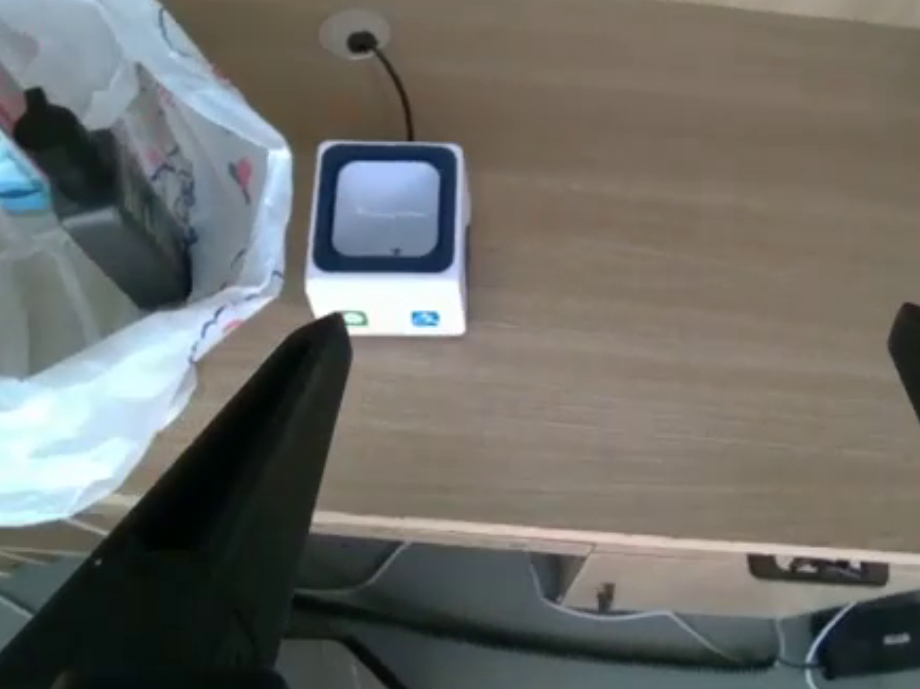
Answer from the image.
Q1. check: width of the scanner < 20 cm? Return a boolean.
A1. true

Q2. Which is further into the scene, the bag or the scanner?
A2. The scanner, it's more distant.

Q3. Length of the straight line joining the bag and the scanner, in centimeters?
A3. approx 19.0 cm

